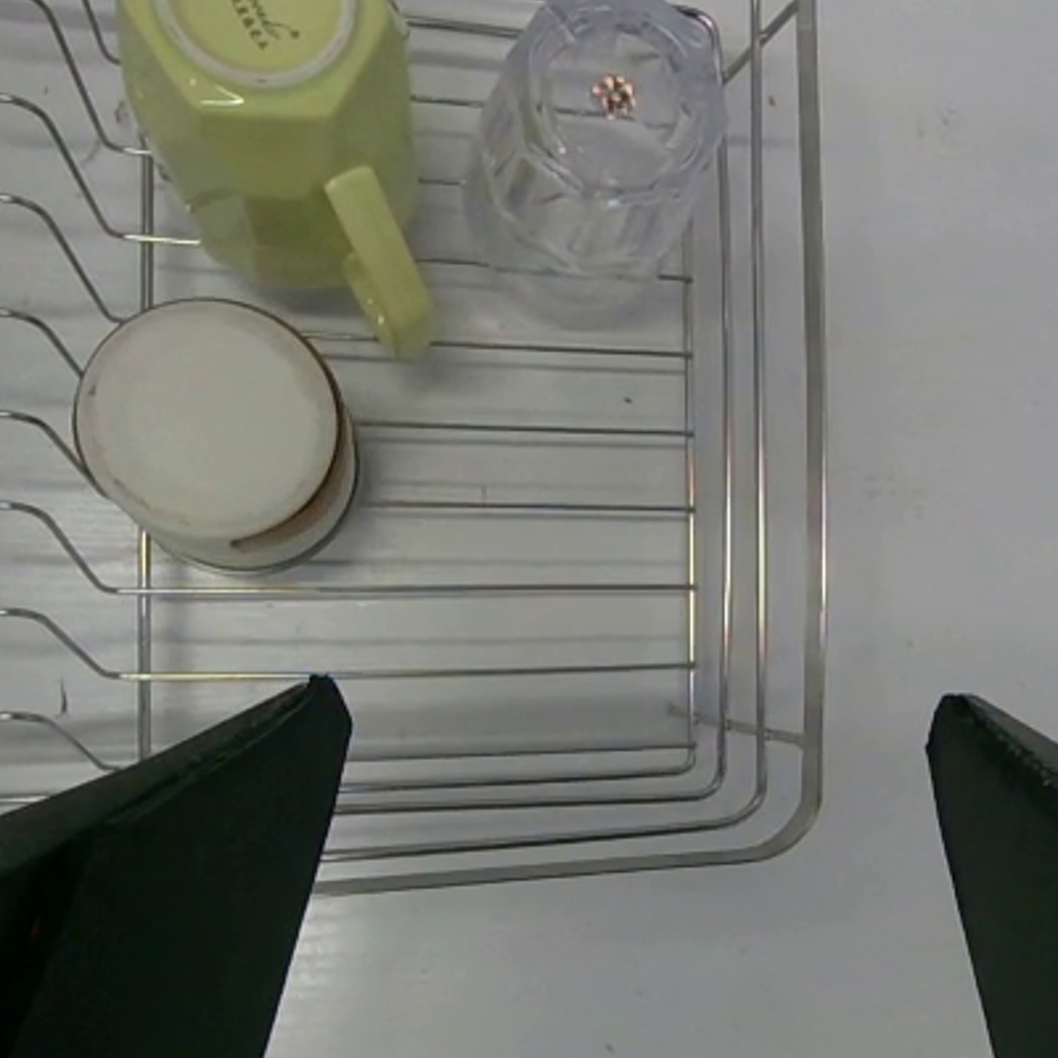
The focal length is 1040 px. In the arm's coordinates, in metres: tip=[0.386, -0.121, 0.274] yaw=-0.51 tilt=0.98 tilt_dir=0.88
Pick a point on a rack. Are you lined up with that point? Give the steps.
Rack: at (527, 720)
Spot straight below the gripper: (485, 678)
Gap right in the picture ≈ 0.017 m
Gap up in the picture ≈ -0.016 m
Picture right, in the arm's axes = (cos(yaw), sin(yaw)) = (cos(-0.51), sin(-0.51)) = (0.873, -0.488)
Picture up, in the arm's axes = (-sin(yaw), cos(yaw)) = (0.488, 0.873)
Move = gap right × picture right + gap up × picture up = 0.017 × (0.873, -0.488) + (-0.016) × (0.488, 0.873) = (0.007, -0.022) m
Target = tip + move = (0.386, -0.121) + (0.007, -0.022) = (0.393, -0.143) m
Length of the move = √(0.007² + (-0.022)²) = 0.023 m
Lined up (within 0.02 m)? 0.023 ≥ 0.02, so no
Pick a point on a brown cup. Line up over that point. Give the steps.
Brown cup: at (212, 427)
Spot straight below the gripper: (485, 678)
Gap right in the picture ≈ -0.082 m
Gap up in the picture ≈ 0.067 m
Picture right, in the arm's axes = (cos(yaw), sin(yaw)) = (cos(-0.51), sin(-0.51)) = (0.873, -0.488)
Picture up, in the arm's axes = (-sin(yaw), cos(yaw)) = (0.488, 0.873)
Move = gap right × picture right + gap up × picture up = -0.082 × (0.873, -0.488) + 0.067 × (0.488, 0.873) = (-0.039, 0.099) m
Target = tip + move = (0.386, -0.121) + (-0.039, 0.099) = (0.347, -0.022) m
Length of the move = √((-0.039)² + 0.099²) = 0.106 m
Already lined up (within 0.02 m)? 0.106 ≥ 0.02, so no
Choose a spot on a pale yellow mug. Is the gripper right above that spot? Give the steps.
Pale yellow mug: at (271, 93)
Spot straight below the gripper: (485, 678)
Gap right in the picture ≈ -0.069 m
Gap up in the picture ≈ 0.147 m
Picture right, in the arm's axes = (cos(yaw), sin(yaw)) = (cos(-0.51), sin(-0.51)) = (0.873, -0.488)
Picture up, in the arm's axes = (-sin(yaw), cos(yaw)) = (0.488, 0.873)
Move = gap right × picture right + gap up × picture up = -0.069 × (0.873, -0.488) + 0.147 × (0.488, 0.873) = (0.011, 0.162) m
Target = tip + move = (0.386, -0.121) + (0.011, 0.162) = (0.397, 0.041) m
Length of the move = √(0.011² + 0.162²) = 0.162 m
Lined up (within 0.02 m)? 0.162 ≥ 0.02, so no
